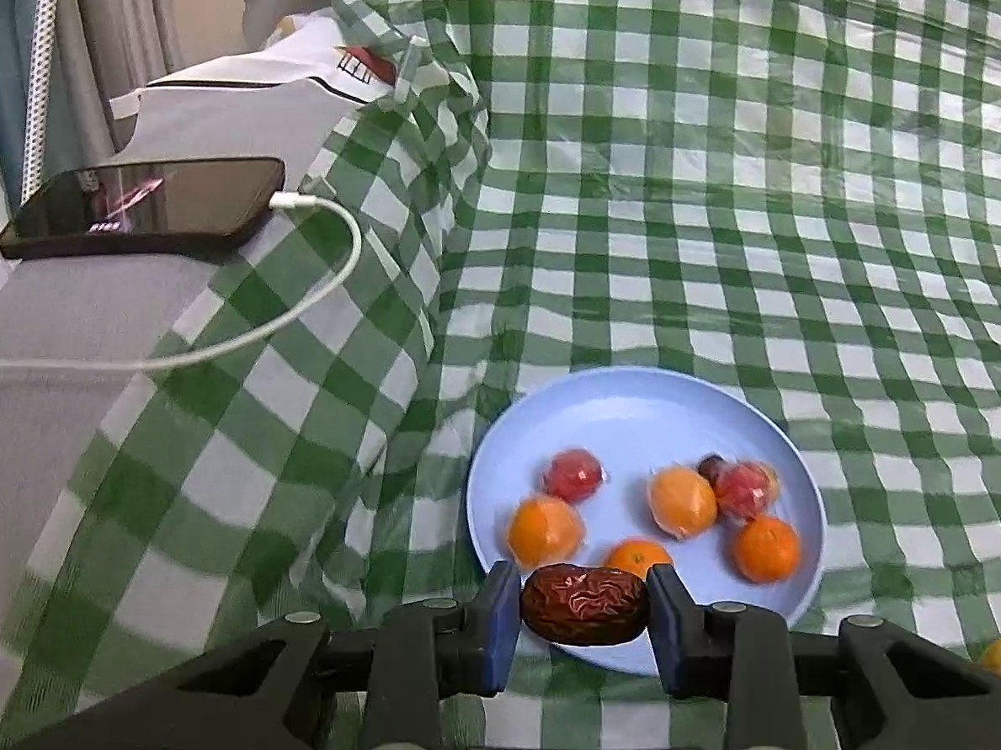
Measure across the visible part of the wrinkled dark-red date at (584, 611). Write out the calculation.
Actual span: about 1.8 cm
Edge pixels: (584, 566), (584, 646)
Span in the image = 646 - 566 = 80 px
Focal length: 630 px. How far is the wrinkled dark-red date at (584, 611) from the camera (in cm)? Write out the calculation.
Distance = focal length * actual span / span in the image = 630 * 1.8 / 80 = 14.2 cm
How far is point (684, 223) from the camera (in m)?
0.560
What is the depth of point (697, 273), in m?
0.516
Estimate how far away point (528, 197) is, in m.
0.568
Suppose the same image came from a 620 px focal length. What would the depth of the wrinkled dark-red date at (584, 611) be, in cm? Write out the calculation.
Distance = focal length * actual span / span in the image = 620 * 1.8 / 80 = 13.9 cm
